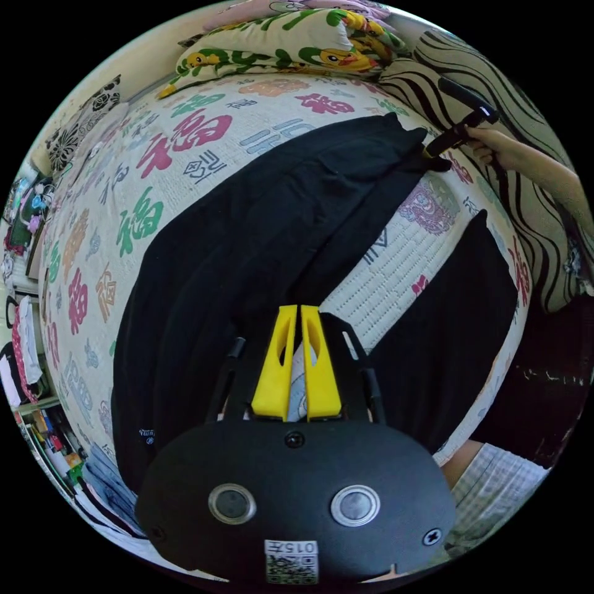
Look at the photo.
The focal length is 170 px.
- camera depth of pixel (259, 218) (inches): 8.7
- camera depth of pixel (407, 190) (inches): 9.9
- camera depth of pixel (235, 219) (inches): 8.7
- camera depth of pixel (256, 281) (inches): 8.4
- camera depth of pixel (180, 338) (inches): 7.7
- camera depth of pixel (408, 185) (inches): 10.0
